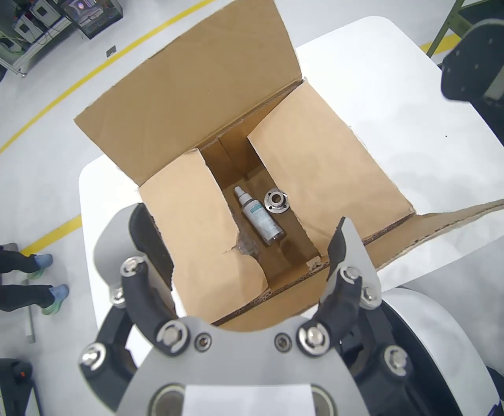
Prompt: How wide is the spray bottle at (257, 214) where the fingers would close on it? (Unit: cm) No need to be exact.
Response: About 4 cm across.

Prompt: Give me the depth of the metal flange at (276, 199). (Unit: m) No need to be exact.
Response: I'd estimate 0.39 m.

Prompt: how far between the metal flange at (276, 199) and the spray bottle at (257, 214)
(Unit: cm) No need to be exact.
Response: Looks like 6 cm.

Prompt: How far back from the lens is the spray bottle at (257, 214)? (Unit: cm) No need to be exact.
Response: The depth is 37 cm.

